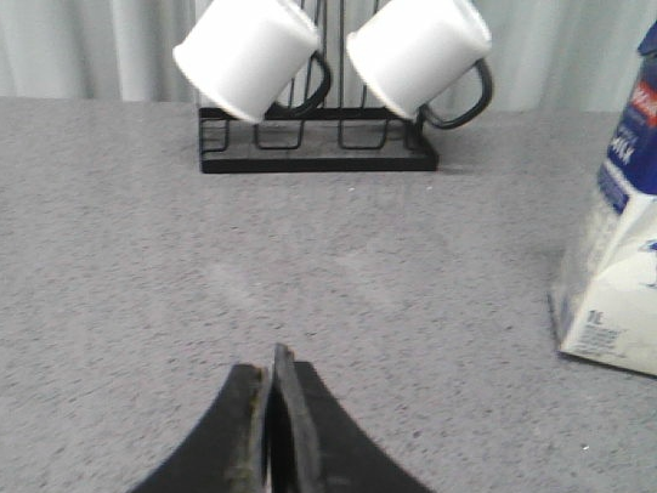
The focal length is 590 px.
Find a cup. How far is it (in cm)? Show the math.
Pixel: (418, 45)
Opposite edges: (352, 64), (485, 64)
Size in pixels = 485 − 352 = 133 px
Real size ≈ 10.7 cm
Distance from the camera = focal length × real size / size in pixels = 590 × 10.7 / 133 = 47.5 cm
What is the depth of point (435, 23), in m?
0.461
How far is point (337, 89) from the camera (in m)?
0.677
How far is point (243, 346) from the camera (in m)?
0.360
